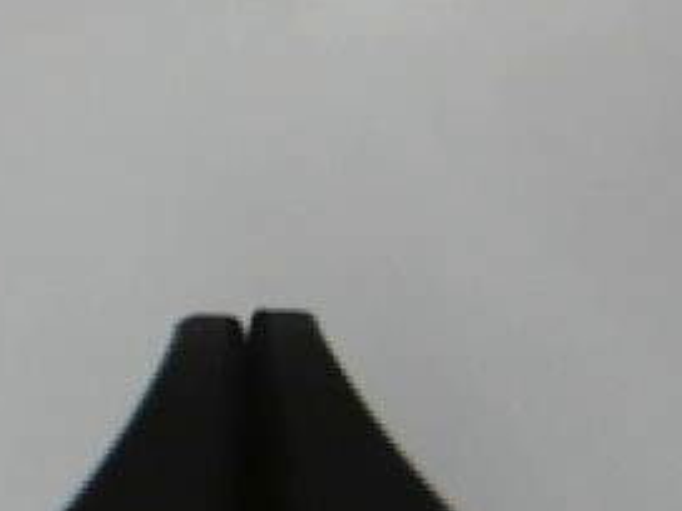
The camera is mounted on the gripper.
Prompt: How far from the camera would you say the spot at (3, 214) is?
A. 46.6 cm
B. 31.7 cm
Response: A.

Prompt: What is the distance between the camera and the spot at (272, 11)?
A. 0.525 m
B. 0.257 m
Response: A.

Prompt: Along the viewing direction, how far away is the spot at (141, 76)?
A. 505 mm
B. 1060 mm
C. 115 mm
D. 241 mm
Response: A.

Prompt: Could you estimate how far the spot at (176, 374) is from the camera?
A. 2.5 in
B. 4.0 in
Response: B.

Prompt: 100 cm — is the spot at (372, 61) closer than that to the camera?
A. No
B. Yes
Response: B.

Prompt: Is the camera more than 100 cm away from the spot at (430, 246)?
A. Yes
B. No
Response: B.

